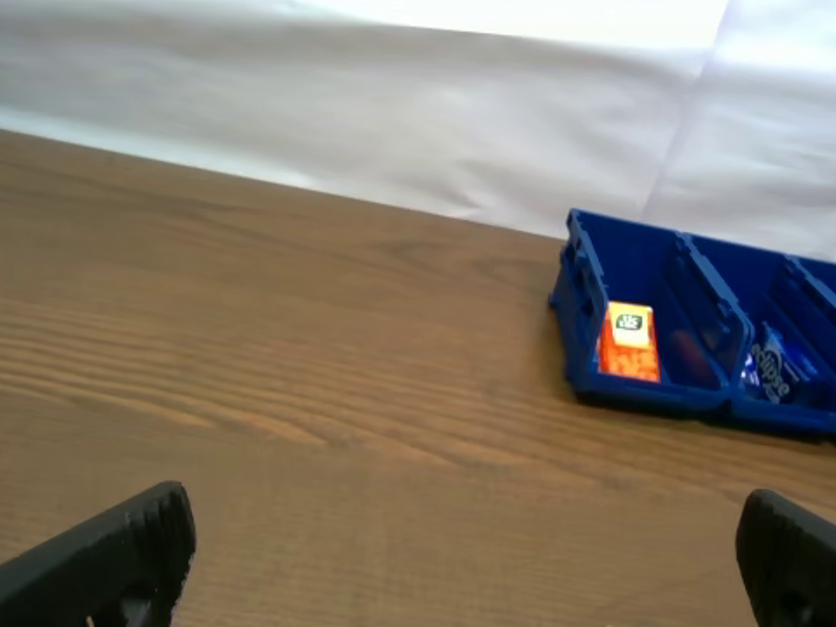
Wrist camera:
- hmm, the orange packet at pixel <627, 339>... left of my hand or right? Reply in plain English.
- Right, as far as I can tell.
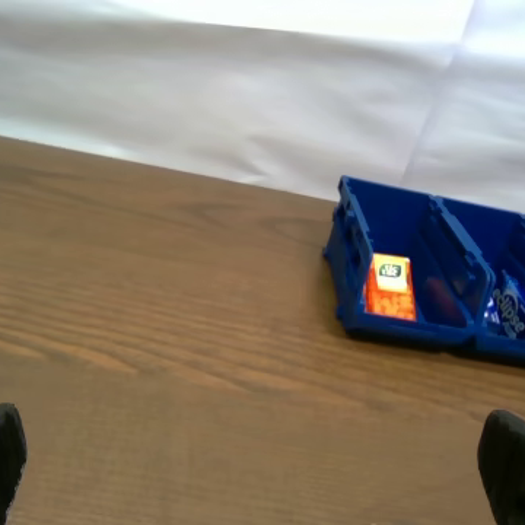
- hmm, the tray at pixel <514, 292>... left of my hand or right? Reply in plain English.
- Right, as far as I can tell.
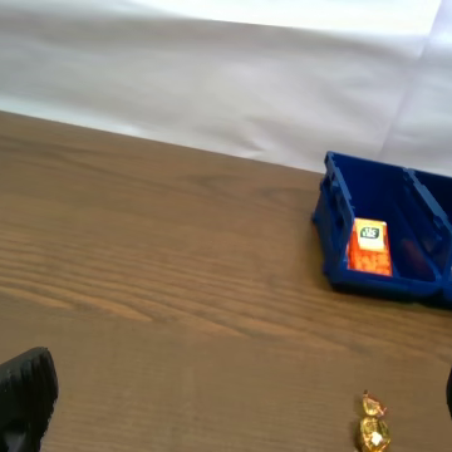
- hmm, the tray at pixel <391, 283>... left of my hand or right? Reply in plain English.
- Right, as far as I can tell.
